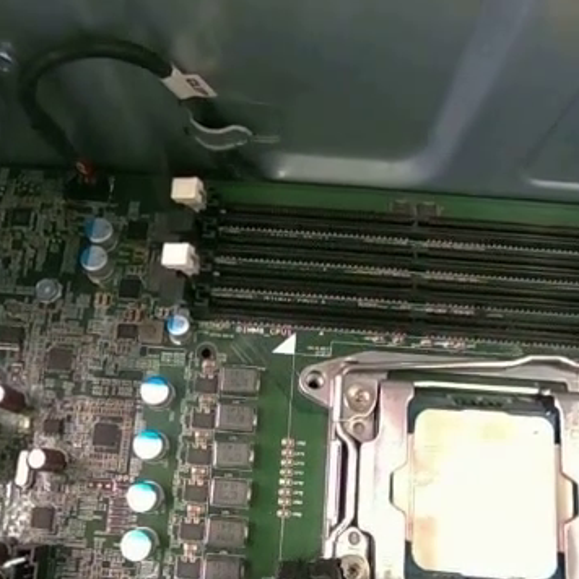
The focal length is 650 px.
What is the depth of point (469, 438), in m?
0.17
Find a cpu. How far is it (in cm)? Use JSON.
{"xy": [482, 488], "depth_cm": 17.2}
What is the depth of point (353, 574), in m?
0.17
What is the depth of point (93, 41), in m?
0.15
